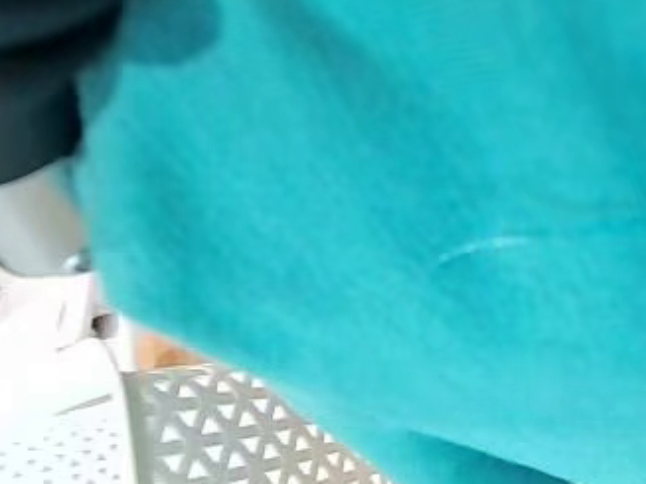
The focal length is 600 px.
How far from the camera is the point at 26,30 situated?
0.227 ft

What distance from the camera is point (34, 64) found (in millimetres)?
74

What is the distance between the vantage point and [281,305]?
78 millimetres

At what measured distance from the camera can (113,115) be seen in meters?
0.077

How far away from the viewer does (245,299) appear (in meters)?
0.079

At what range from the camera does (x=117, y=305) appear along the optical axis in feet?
0.279

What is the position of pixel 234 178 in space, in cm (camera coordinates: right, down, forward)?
(-1.1, -0.8, 7.5)

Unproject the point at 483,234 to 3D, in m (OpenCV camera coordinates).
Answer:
(0.020, -0.001, 0.074)

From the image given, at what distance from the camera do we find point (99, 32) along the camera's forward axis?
73mm

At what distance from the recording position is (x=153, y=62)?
73mm

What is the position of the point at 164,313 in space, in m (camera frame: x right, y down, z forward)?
(-0.021, 0.010, 0.083)

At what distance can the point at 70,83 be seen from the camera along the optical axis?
7.8 cm
